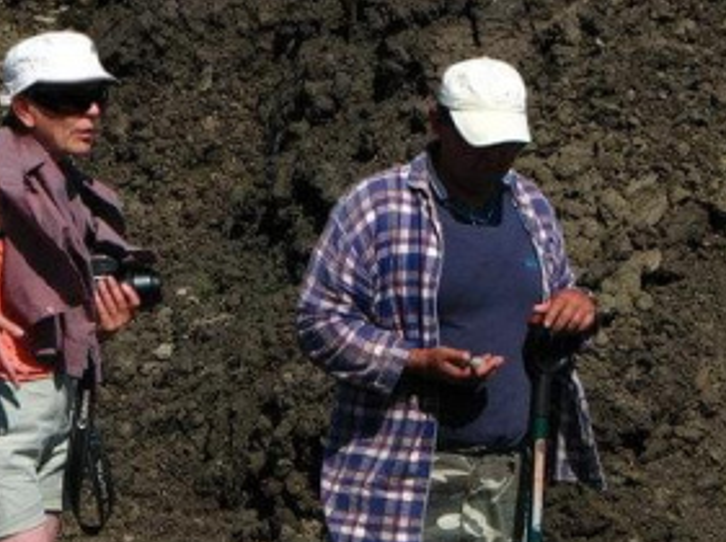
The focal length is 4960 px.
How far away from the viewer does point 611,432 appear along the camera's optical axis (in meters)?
16.4

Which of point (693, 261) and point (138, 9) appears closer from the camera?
point (693, 261)

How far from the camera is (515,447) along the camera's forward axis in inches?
446

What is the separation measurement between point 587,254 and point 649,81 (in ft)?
4.98

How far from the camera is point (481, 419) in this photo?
36.8ft

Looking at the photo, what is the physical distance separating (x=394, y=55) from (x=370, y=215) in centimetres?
869

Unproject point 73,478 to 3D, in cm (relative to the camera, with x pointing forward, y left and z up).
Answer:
(1084, 63, -46)

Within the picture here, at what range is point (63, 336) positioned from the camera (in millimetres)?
10659

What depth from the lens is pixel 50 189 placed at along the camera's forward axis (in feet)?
34.9

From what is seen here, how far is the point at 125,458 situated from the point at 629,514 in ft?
9.51

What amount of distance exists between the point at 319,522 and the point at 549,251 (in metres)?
5.72

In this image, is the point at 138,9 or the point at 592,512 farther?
the point at 138,9

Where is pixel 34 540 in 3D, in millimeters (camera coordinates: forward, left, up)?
(10628, 704, -579)

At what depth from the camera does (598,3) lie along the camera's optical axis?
19.8 meters

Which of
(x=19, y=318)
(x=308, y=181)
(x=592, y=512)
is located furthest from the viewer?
(x=308, y=181)

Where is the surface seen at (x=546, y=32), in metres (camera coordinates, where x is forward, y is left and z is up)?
(19.65, -0.72, 0.94)

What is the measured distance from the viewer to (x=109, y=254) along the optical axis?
10985mm

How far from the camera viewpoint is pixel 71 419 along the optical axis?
1083 centimetres

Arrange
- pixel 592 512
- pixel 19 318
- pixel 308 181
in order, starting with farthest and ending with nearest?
pixel 308 181, pixel 592 512, pixel 19 318

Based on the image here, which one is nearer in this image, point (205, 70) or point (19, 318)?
point (19, 318)

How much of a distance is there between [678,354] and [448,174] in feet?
19.9

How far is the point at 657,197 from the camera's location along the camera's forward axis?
1814 centimetres

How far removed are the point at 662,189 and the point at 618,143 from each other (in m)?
0.42
